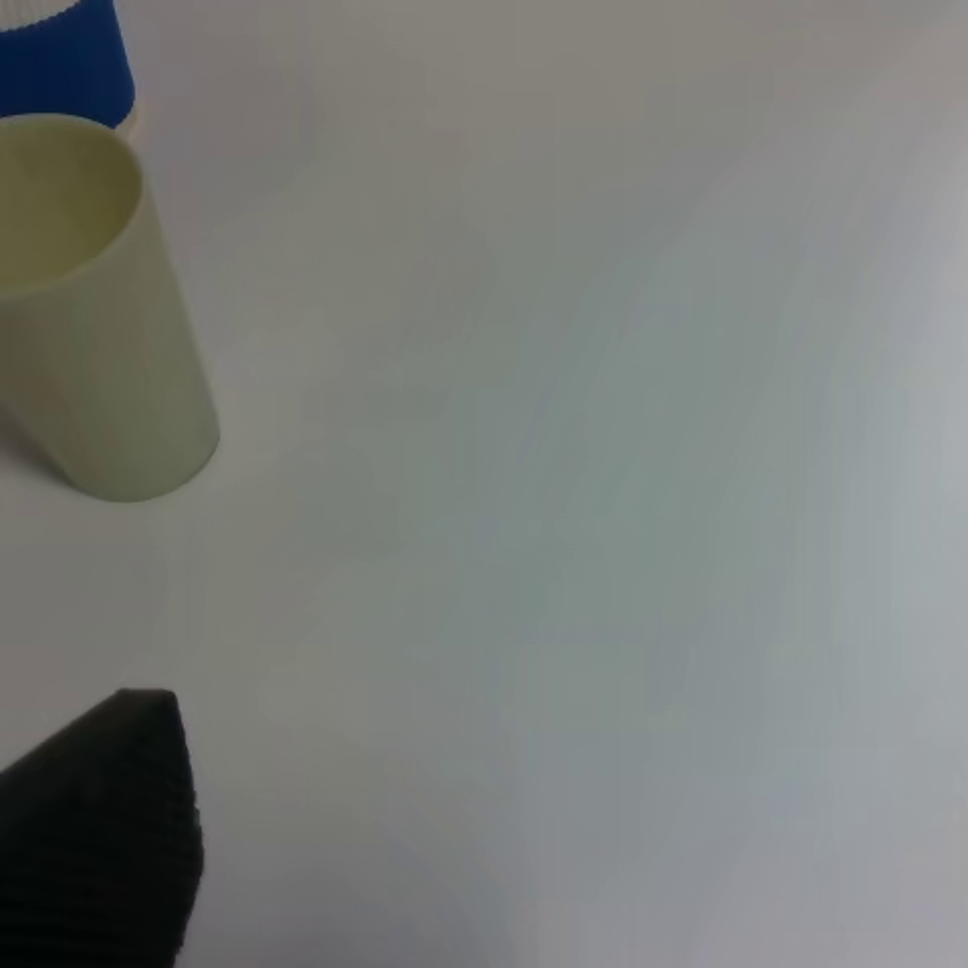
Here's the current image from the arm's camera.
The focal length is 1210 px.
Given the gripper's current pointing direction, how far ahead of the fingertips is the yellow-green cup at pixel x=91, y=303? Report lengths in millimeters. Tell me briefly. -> The yellow-green cup at pixel x=91, y=303: 217 millimetres.
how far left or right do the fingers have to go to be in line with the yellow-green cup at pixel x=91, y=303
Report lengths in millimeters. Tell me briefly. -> About 147 millimetres left, I think.
